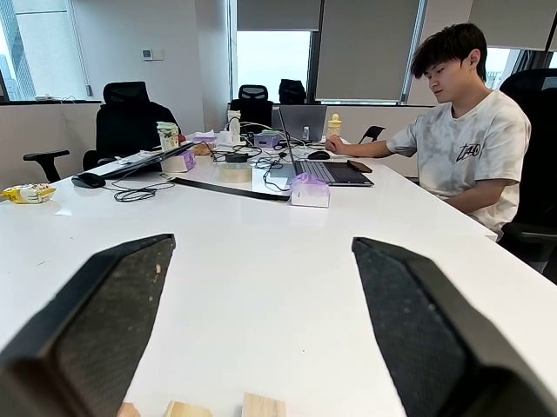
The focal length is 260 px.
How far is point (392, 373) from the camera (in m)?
0.073
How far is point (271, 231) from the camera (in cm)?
52.3
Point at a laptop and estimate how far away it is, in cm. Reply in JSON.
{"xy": [337, 174], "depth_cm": 89.7}
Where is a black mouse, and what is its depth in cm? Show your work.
Pixel: (85, 180)
Edges: (71, 180), (104, 180)
Apparent size = 104 - 71 = 33 px
Physical size: about 9.0 cm
Depth = focal length * physical size / apparent size = 260 * 9.0 / 33 = 70.9 cm
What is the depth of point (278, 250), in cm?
45.8
